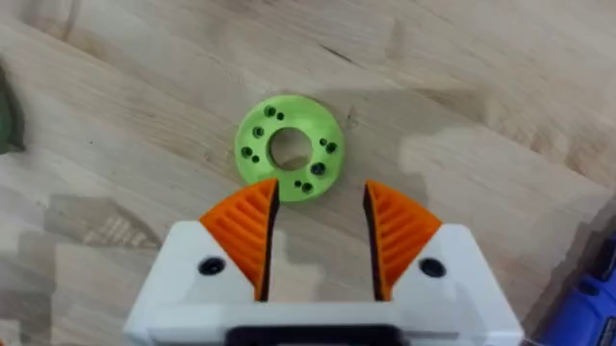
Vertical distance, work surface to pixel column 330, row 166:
2 cm.
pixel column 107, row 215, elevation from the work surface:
0 cm.
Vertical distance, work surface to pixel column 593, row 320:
4 cm.
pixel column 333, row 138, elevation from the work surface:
2 cm.
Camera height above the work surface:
30 cm.
